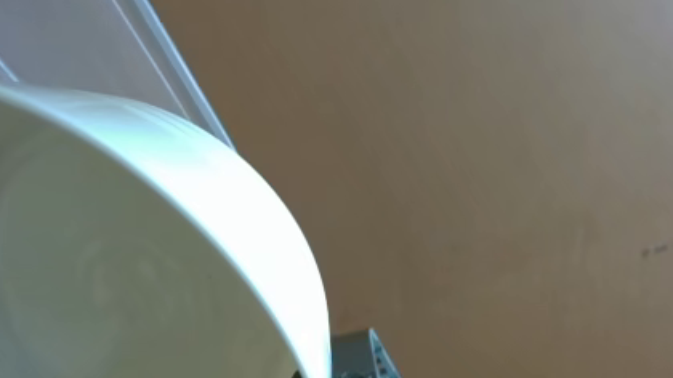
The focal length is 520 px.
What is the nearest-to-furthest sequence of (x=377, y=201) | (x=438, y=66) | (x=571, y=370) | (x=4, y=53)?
(x=4, y=53)
(x=438, y=66)
(x=377, y=201)
(x=571, y=370)

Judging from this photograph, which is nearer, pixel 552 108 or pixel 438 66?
pixel 438 66

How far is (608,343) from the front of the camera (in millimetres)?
997

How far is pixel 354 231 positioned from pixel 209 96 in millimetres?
283

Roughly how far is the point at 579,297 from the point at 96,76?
84.7 cm

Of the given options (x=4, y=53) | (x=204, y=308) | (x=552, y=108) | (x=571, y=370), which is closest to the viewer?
(x=204, y=308)

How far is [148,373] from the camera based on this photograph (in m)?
0.127

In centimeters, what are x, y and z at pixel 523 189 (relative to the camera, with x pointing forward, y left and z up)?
(73.4, -26.1, -0.2)

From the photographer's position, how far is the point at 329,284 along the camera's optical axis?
815 millimetres

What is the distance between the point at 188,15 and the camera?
1.792ft

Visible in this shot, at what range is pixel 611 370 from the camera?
1.062 m

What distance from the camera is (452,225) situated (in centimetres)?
76.2

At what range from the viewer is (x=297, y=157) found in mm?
664

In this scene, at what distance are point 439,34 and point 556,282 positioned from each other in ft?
1.645

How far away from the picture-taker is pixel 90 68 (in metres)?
0.325

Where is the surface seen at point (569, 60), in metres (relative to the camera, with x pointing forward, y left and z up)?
(0.617, -0.272, 0.150)

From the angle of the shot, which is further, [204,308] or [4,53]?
[4,53]

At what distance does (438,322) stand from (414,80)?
469mm

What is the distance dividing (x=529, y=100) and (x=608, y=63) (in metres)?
0.097

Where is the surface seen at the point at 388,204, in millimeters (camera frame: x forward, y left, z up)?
(725, -72, -22)

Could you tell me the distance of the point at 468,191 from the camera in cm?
72.4

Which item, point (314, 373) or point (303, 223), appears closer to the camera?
point (314, 373)

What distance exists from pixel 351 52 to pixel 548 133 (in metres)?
0.285
